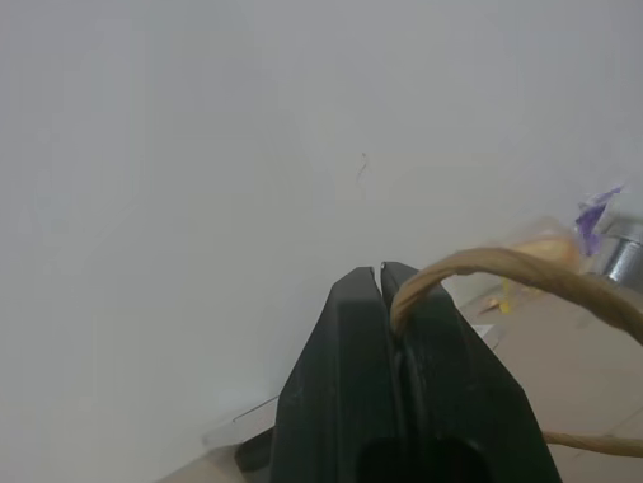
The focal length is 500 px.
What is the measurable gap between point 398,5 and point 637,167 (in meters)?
0.486

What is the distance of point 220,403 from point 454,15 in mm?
681

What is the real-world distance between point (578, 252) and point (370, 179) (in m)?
0.304

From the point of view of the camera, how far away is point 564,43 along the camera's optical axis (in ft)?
2.686

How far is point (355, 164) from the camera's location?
2.450 feet

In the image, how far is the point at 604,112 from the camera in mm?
828

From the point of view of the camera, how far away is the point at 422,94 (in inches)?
30.73

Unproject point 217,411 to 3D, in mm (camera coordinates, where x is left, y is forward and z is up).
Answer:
(136, 658, -224)

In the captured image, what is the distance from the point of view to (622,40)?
84.0cm

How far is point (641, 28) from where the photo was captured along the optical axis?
849 mm

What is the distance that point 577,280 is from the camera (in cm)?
6.6

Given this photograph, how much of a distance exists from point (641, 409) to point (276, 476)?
364mm

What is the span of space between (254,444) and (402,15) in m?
0.655

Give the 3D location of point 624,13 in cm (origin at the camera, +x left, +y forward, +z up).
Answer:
(-51.9, 84.3, 39.2)

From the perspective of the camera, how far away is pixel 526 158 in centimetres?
79.9

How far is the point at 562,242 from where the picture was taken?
64.4cm

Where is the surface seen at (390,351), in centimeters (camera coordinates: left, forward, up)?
(-0.9, 6.6, -1.5)
